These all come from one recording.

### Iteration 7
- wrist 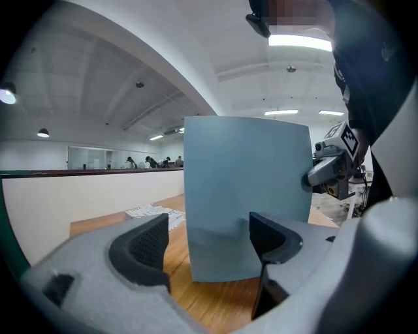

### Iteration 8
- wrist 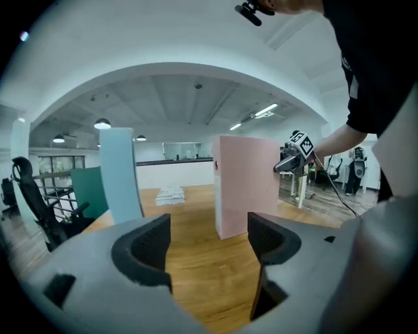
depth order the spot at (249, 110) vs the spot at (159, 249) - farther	the spot at (249, 110)
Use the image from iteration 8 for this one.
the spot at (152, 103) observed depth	11.6 feet
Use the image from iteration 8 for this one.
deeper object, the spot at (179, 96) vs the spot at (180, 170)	the spot at (179, 96)
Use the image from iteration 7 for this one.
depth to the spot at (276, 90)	7.5 feet
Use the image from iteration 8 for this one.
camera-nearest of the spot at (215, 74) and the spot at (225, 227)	the spot at (225, 227)
